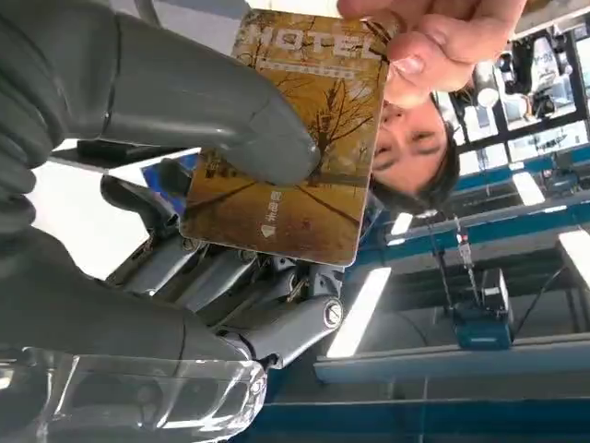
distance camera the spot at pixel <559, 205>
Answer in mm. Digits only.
3405

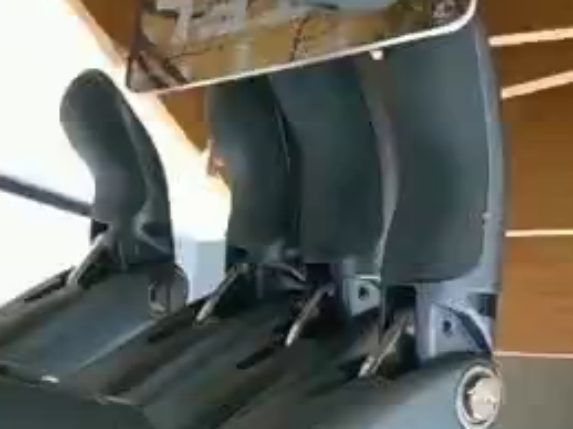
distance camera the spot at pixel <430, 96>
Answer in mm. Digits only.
133

